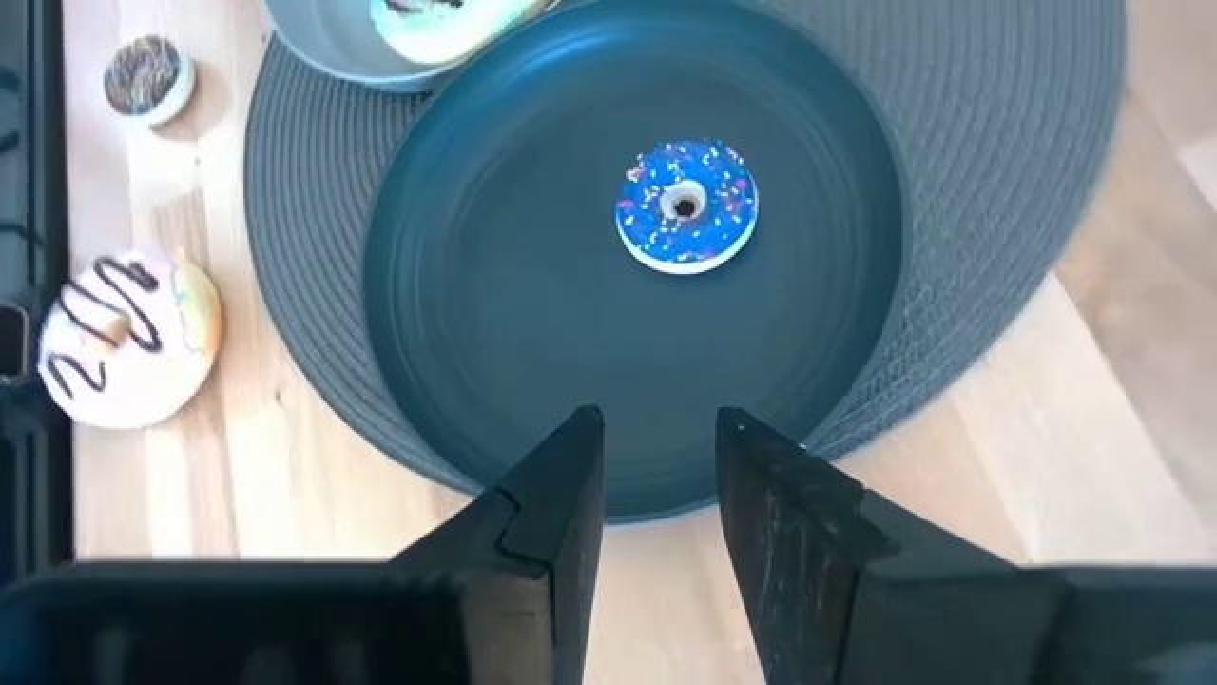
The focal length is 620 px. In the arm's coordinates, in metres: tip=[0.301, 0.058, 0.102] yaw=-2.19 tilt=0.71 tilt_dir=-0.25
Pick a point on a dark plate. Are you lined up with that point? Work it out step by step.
Dark plate: at (495, 248)
Where the gripper would land if it went straight down: (735, 487)
Offset right in the picture: about -0.090 m
Offset up in the picture: about 0.095 m
Picture right, in the arm's axes = (cos(yaw), sin(yaw)) = (cos(-2.19), sin(-2.19)) = (-0.580, -0.814)
Picture up, in the arm's axes = (-sin(yaw), cos(yaw)) = (0.814, -0.580)
Move = offset right * picture right + offset up * picture up = -0.090 * (-0.580, -0.814) + 0.095 * (0.814, -0.580) = (0.130, 0.018) m
New position = tip + move = (0.301, 0.058) + (0.130, 0.018) = (0.431, 0.076) m
Length of the move = sqrt(0.130^2 + 0.018^2) = 0.131 m
Lined up (within 0.02 m)? 0.131 >= 0.02, so no
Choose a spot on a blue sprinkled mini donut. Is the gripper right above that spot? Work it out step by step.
Blue sprinkled mini donut: at (687, 204)
Where the gripper would land if it went straight down: (735, 487)
Offset right in the picture: about -0.008 m
Offset up in the picture: about 0.094 m
Picture right, in the arm's axes = (cos(yaw), sin(yaw)) = (cos(-2.19), sin(-2.19)) = (-0.580, -0.814)
Picture up, in the arm's axes = (-sin(yaw), cos(yaw)) = (0.814, -0.580)
Move = offset right * picture right + offset up * picture up = -0.008 * (-0.580, -0.814) + 0.094 * (0.814, -0.580) = (0.081, -0.048) m
New position = tip + move = (0.301, 0.058) + (0.081, -0.048) = (0.382, 0.010) m
Length of the move = sqrt(0.081^2 + (-0.048)^2) = 0.094 m
Lined up (within 0.02 m)? 0.094 >= 0.02, so no
